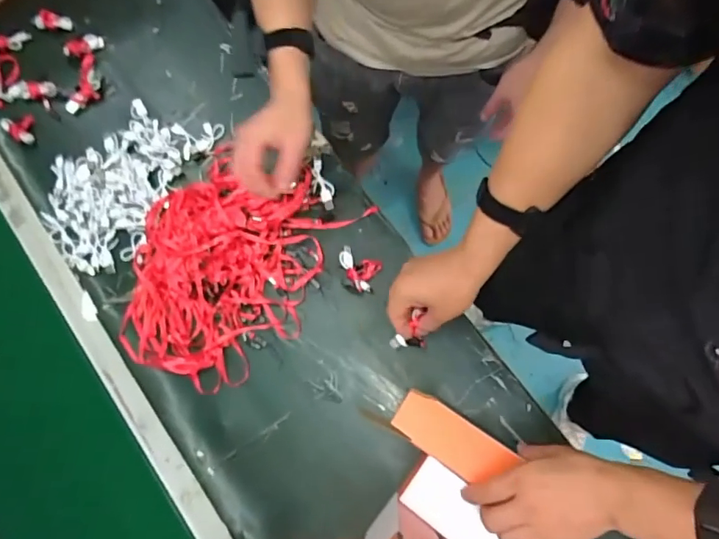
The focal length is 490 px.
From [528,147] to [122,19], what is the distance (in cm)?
72.0

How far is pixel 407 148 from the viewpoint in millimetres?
1496

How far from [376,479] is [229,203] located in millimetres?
417

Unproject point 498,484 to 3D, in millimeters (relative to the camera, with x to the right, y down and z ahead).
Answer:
(146, 225, 518)

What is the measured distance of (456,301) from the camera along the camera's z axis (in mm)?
552

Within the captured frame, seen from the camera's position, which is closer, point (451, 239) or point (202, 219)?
point (202, 219)

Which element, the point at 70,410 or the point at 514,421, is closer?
the point at 514,421

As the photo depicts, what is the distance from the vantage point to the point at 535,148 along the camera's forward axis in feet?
1.338

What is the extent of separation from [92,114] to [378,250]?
0.501 m

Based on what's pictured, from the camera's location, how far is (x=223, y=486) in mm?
626

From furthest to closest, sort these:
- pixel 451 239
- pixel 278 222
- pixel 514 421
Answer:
pixel 451 239 → pixel 278 222 → pixel 514 421

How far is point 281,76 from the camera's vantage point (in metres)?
0.598

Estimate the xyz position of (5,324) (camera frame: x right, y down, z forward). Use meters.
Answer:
(-0.521, 0.082, 0.727)

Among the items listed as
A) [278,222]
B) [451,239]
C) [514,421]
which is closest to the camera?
[514,421]

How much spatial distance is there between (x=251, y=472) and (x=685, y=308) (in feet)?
1.718

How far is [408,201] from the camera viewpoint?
1588 mm

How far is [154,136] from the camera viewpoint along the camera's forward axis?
72.3 cm

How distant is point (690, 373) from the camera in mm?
342

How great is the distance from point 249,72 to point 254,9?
0.080 metres

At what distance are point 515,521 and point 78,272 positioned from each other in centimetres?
63.8

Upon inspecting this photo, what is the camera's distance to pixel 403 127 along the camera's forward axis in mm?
1263

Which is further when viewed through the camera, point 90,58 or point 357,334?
point 90,58

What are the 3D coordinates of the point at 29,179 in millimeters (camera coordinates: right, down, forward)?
(-480, -131, 719)
